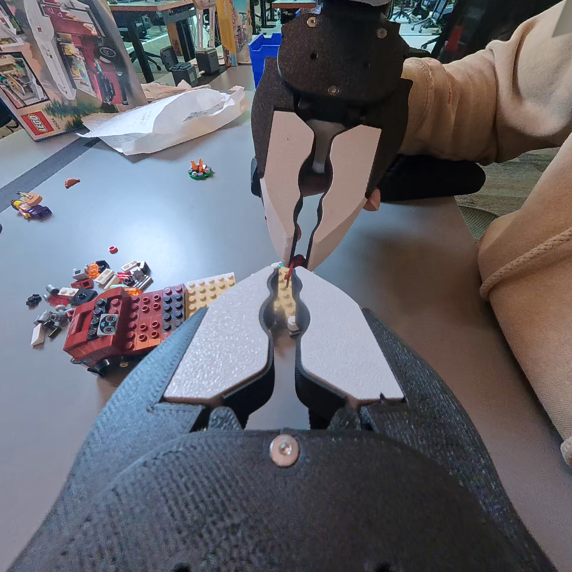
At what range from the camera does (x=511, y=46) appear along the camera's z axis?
0.776 ft

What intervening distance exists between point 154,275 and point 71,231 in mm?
137

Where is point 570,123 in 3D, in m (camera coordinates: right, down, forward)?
(0.262, -0.150, 0.221)

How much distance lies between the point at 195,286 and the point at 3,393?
14.8cm

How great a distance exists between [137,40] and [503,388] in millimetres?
3864

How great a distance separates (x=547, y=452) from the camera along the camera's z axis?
0.143 metres

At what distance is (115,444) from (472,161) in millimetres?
427

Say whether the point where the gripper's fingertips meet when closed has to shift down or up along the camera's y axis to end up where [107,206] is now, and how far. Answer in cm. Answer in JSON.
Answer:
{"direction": "up", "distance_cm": 9.1}

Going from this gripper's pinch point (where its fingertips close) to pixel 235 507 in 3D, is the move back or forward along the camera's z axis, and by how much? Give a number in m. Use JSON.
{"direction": "back", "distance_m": 0.102}

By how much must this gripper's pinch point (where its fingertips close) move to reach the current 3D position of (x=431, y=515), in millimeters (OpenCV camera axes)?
(26, 49, -103)

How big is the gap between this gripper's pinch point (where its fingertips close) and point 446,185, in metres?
0.273

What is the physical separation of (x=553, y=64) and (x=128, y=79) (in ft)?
2.097

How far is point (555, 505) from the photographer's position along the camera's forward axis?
0.129m

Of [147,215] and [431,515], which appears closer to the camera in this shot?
[431,515]

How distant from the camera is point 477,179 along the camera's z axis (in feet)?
0.993

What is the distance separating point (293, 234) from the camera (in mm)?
143

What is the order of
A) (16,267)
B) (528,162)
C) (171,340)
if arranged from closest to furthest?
1. (171,340)
2. (16,267)
3. (528,162)

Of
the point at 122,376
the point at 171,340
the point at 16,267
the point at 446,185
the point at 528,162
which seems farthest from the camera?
the point at 528,162

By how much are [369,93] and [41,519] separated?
29.6cm

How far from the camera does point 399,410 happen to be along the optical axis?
6.2 cm

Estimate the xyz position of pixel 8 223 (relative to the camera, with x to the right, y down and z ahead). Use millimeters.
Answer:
(-332, -75, 287)

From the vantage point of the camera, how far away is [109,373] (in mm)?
176

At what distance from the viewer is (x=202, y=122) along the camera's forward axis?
42.5cm

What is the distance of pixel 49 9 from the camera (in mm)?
364

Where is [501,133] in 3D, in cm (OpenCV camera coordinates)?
(23.9, -16.9, 26.6)

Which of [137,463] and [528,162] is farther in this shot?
[528,162]
